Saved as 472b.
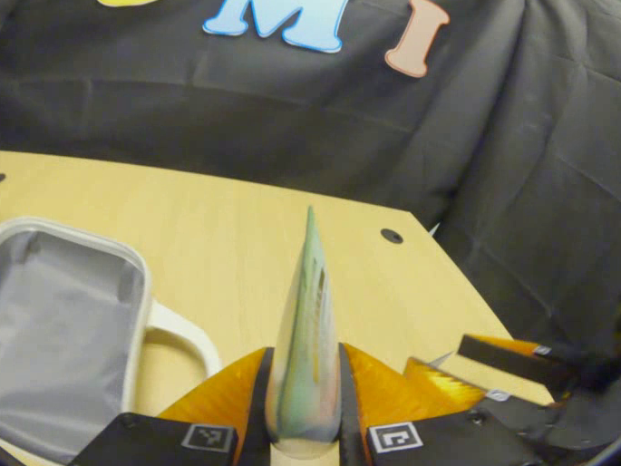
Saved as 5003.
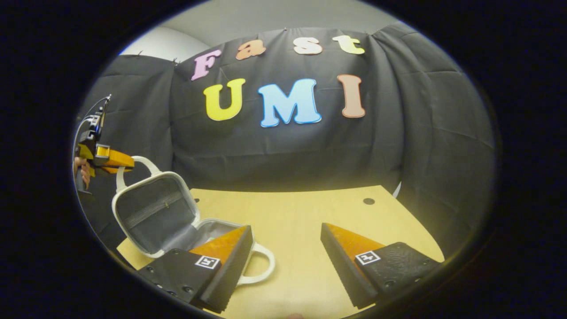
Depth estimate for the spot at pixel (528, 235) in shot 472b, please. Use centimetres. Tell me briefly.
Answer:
Roughly 70.2 centimetres from the viewpoint.
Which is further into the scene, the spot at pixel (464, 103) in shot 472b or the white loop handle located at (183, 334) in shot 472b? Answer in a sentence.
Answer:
The spot at pixel (464, 103) in shot 472b is deeper.
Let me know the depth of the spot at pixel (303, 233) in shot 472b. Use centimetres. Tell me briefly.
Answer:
Approximately 57.5 centimetres.
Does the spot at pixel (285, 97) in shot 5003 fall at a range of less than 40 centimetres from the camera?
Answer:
No.
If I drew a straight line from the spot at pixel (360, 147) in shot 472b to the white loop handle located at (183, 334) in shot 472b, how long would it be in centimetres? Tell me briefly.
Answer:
Best guess: 78.7 centimetres.
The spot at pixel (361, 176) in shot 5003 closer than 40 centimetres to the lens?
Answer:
No.
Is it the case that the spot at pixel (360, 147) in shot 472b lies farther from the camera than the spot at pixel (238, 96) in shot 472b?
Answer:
Yes.
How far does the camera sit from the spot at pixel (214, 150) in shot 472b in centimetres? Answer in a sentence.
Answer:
That's 79.1 centimetres.
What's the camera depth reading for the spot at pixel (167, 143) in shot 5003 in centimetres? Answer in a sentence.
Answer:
Its depth is about 84.5 centimetres.
